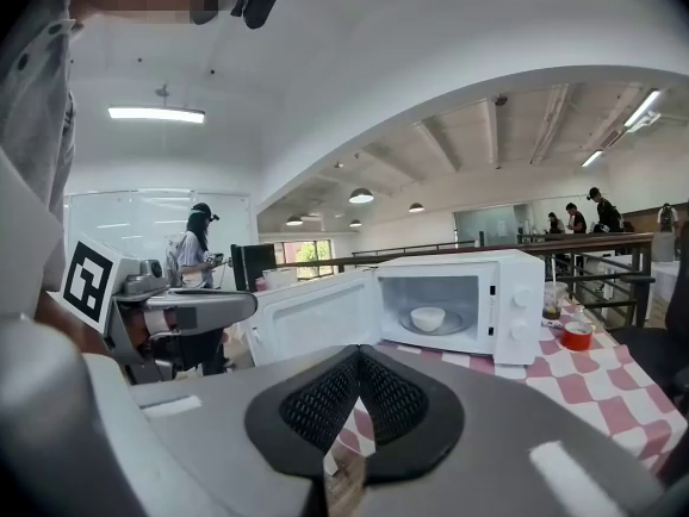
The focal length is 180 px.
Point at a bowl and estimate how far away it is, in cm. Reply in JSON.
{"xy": [429, 319], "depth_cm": 48.3}
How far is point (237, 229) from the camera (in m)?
2.825
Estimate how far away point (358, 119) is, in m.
1.524
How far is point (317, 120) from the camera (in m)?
1.897
